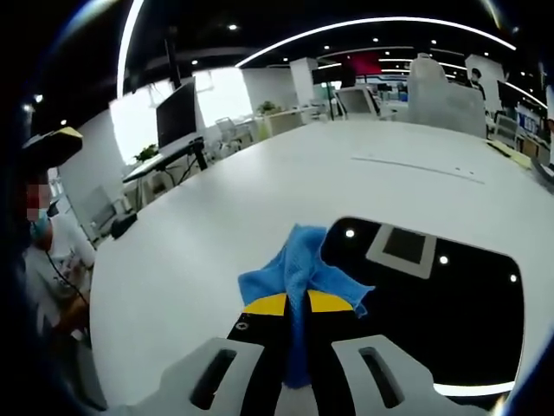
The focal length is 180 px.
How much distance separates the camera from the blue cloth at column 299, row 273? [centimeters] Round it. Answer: 12
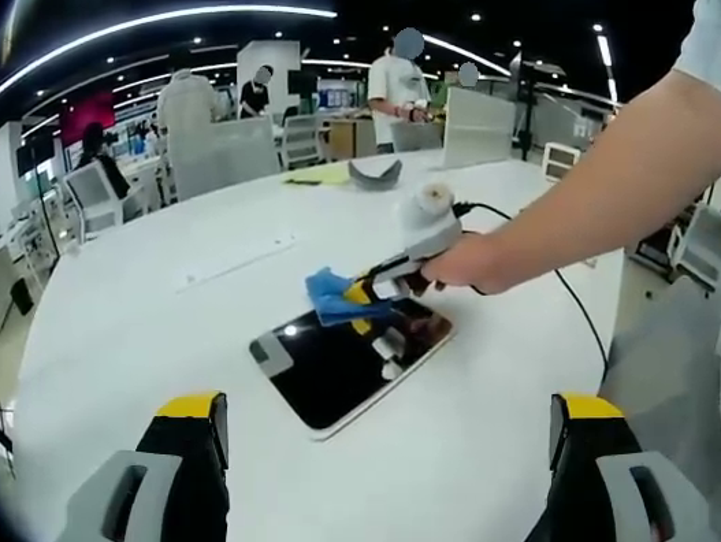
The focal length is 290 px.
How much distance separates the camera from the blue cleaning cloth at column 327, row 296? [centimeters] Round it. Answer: 41
